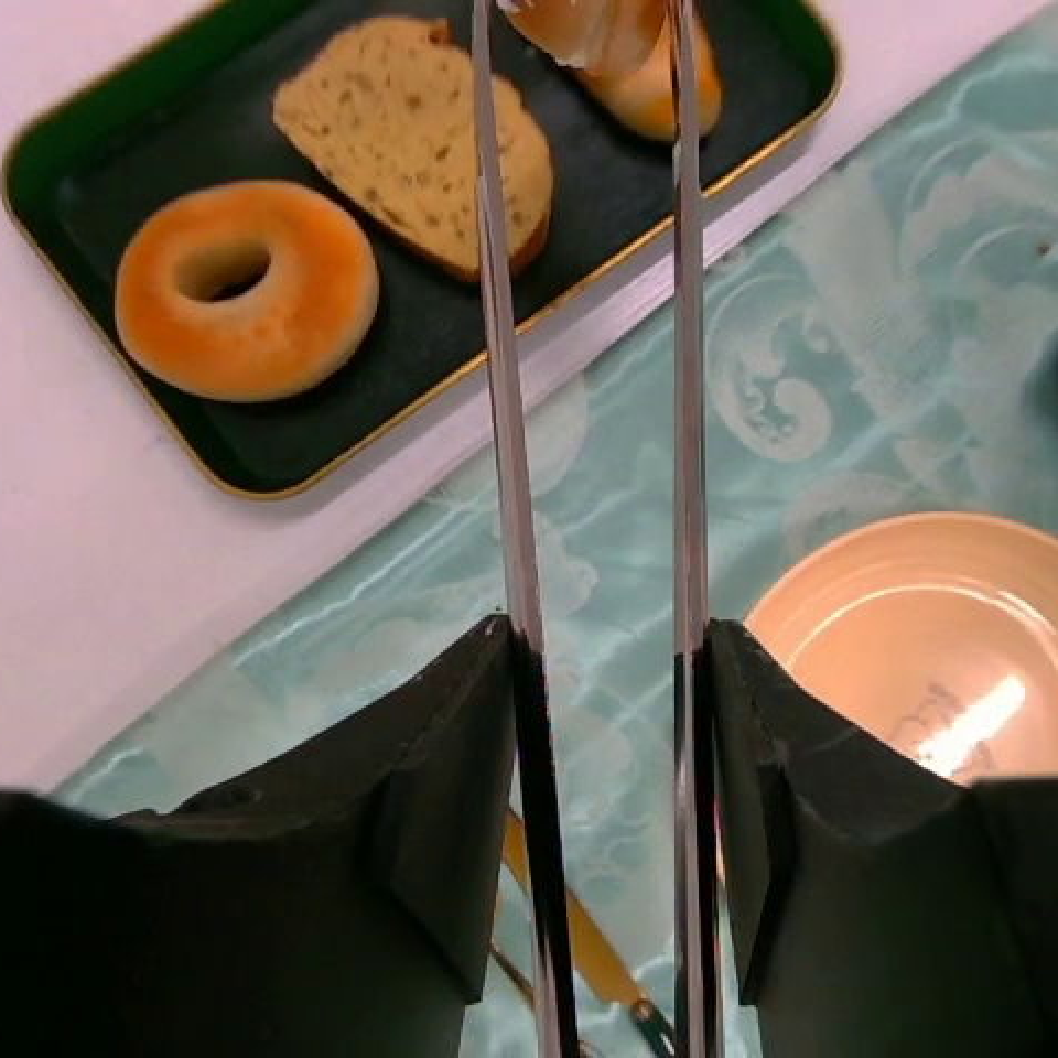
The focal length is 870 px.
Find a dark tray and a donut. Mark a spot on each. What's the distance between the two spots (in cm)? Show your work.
Dark tray: at (175, 122), depth ≈ 35.9 cm
Donut: at (247, 281), depth ≈ 33.1 cm
Difference across the image ≈ 8.8 cm
Depth difference = 35.9 - 33.1 = 2.8 cm
Straight-line distance = sqrt(difference across the image^2 + depth difference^2) = sqrt(8.8^2 + 2.8^2) = 9.2 cm
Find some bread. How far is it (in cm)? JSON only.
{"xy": [375, 111], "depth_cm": 33.7}
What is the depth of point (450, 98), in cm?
33.9
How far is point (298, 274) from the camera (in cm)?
31.8
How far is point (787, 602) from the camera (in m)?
0.341
